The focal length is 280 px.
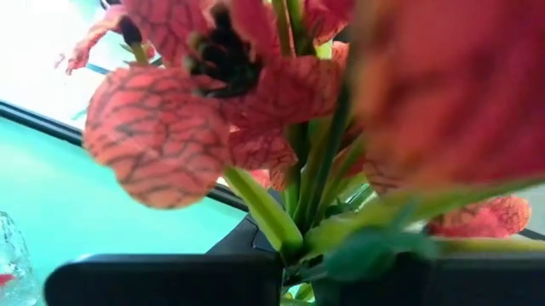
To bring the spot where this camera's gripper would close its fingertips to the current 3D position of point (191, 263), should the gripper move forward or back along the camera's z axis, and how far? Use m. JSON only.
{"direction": "back", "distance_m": 0.075}

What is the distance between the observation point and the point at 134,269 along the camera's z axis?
3.3 centimetres

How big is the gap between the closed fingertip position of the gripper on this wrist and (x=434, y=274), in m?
0.07

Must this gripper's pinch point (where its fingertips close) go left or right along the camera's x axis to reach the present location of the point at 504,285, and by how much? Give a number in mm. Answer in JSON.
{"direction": "right", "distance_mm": 20}

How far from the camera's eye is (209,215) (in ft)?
1.23

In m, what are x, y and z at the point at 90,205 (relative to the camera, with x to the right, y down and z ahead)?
(-0.232, 0.071, 0.354)

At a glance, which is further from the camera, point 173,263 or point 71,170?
point 71,170

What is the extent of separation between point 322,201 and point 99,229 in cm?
35.0

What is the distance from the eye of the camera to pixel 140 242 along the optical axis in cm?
33.4

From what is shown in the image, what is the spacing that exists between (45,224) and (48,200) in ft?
0.12

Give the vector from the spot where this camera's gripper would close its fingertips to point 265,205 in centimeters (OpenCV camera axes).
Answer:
(-1.2, -0.4, -3.5)

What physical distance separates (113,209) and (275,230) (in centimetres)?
35.7

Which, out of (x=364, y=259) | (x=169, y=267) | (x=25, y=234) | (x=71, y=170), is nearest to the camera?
(x=169, y=267)

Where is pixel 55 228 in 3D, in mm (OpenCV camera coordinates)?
(-256, 93, 326)

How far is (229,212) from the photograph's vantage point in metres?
0.38

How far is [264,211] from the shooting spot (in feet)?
0.25

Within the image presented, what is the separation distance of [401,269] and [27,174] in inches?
18.69

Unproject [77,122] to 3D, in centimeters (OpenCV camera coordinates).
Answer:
(-30.3, -4.3, 43.1)

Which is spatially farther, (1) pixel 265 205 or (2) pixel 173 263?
(1) pixel 265 205

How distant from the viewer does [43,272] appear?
11.45 inches

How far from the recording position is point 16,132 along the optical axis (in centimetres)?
41.1

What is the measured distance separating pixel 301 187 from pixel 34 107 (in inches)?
21.01

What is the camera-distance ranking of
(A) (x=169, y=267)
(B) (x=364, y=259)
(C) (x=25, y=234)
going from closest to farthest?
(A) (x=169, y=267) → (B) (x=364, y=259) → (C) (x=25, y=234)

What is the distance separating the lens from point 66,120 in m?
0.43

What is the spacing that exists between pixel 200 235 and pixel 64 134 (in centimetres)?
26.5

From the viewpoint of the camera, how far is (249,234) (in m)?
0.07

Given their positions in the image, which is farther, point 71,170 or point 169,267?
point 71,170
